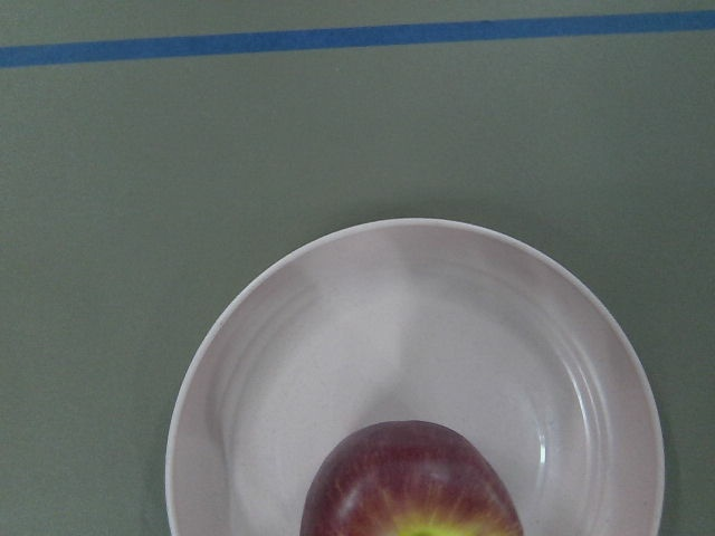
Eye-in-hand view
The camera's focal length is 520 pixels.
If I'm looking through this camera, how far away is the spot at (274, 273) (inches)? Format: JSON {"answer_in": 8.4}
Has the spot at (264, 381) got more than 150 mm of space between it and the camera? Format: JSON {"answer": true}
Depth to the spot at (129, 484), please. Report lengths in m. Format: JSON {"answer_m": 0.231}
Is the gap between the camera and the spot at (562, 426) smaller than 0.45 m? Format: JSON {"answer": true}
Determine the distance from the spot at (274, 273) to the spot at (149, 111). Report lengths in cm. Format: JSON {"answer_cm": 10.4}
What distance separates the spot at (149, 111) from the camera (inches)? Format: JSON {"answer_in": 9.6}
